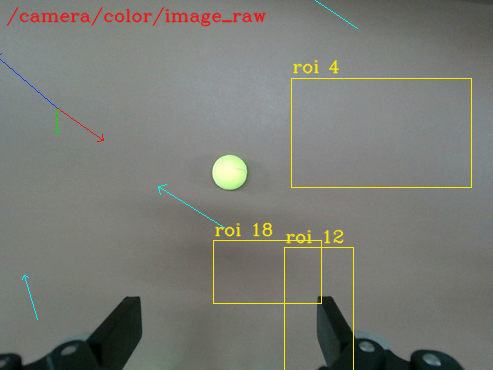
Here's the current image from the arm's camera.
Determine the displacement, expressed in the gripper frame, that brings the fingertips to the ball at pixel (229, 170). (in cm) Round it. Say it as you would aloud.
Left two centimetres, then up six centimetres, then forward thirty-nine centimetres

